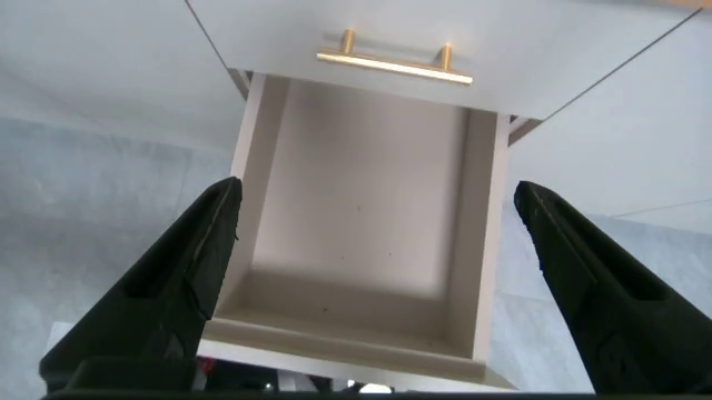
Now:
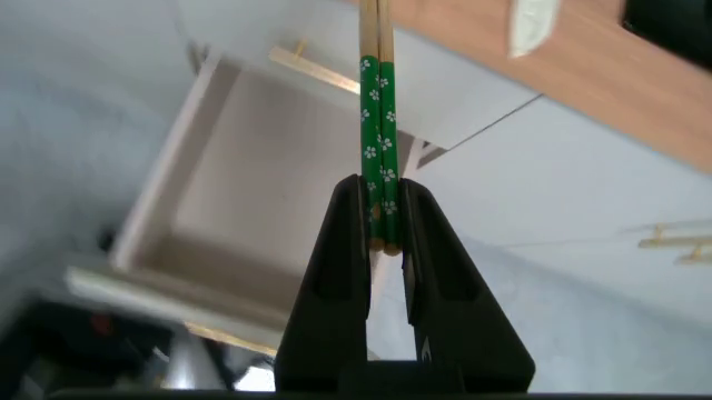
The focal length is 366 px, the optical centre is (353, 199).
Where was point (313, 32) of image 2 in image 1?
[361, 17]
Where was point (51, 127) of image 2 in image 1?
[133, 180]
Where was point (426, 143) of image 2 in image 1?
[513, 118]
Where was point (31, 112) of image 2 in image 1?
[114, 170]
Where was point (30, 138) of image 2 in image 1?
[118, 194]
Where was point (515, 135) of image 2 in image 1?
[644, 80]
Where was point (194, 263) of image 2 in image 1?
[281, 295]
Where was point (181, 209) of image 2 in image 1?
[258, 241]
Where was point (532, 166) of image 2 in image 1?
[668, 115]
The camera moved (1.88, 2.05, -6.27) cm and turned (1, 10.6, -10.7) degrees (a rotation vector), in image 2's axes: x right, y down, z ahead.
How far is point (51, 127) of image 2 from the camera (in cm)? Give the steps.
In image 1: (133, 180)
Lens distortion: small
Corrected for the turn = (133, 180) rotated by (-1, -10.6, 10.7) degrees = (37, 131)
Parallax in x = 37 - 51 = -14 px
Pixels from centre = 37 - 353 = -316 px
Depth = (focal length * move right - pixels from centre * move ahead) / parallax = (366 * 1.88 - (-316) * (-6.27)) / (-14) = (688.08 - 1981.32) / (-14) = -1293.24 / (-14) = 92.4 cm
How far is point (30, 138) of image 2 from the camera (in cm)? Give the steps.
In image 1: (118, 194)
Lens distortion: small
Corrected for the turn = (118, 194) rotated by (-1, -10.6, 10.7) degrees = (14, 143)
Parallax in x = 14 - 30 = -16 px
Pixels from centre = 14 - 353 = -339 px
Depth = (focal length * move right - pixels from centre * move ahead) / parallax = (366 * 1.88 - (-339) * (-6.27)) / (-16) = (688.08 - 2125.53) / (-16) = -1437.45 / (-16) = 89.8 cm
